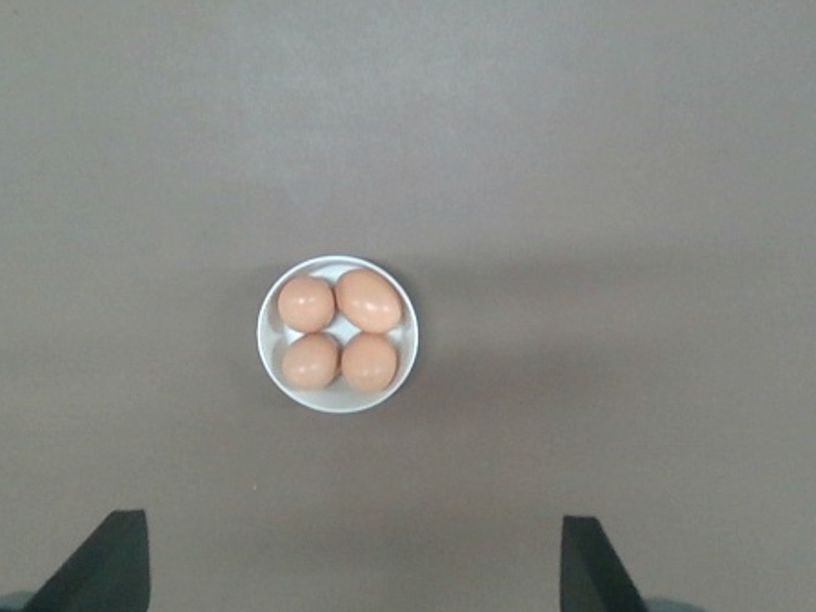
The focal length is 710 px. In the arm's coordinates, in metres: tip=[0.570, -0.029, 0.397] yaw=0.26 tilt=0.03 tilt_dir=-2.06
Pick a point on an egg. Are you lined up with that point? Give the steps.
Egg: at (369, 300)
Going straight down, the gripper lands at: (398, 290)
Error right in the picture ≈ -0.021 m
Error up in the picture ≈ -0.006 m
Picture right, in the arm's axes = (cos(yaw), sin(yaw)) = (cos(0.26), sin(0.26)) = (0.966, 0.257)
Picture up, in the arm's axes = (-sin(yaw), cos(yaw)) = (-0.257, 0.966)
Move = error right × picture right + error up × picture up = -0.021 × (0.966, 0.257) + (-0.006) × (-0.257, 0.966) = (-0.019, -0.011) m
Goal = tip + move = (0.570, -0.029) + (-0.019, -0.011) = (0.551, -0.040) m
Distance to move = √((-0.019)² + (-0.011)²) = 0.022 m
Lined up (within 0.02 m)? 0.022 ≥ 0.02, so no
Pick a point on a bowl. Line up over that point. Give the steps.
Bowl: at (340, 396)
Going straight down, the gripper lands at: (398, 290)
Error right in the picture ≈ -0.046 m
Error up in the picture ≈ -0.083 m
Picture right, in the arm's axes = (cos(yaw), sin(yaw)) = (cos(0.26), sin(0.26)) = (0.966, 0.257)
Picture up, in the arm's axes = (-sin(yaw), cos(yaw)) = (-0.257, 0.966)
Move = error right × picture right + error up × picture up = -0.046 × (0.966, 0.257) + (-0.083) × (-0.257, 0.966) = (-0.023, -0.092) m
Goal = tip + move = (0.570, -0.029) + (-0.023, -0.092) = (0.547, -0.121) m
Distance to move = √((-0.023)² + (-0.092)²) = 0.095 m
Lined up before moving (within 0.02 m)? 0.095 ≥ 0.02, so no
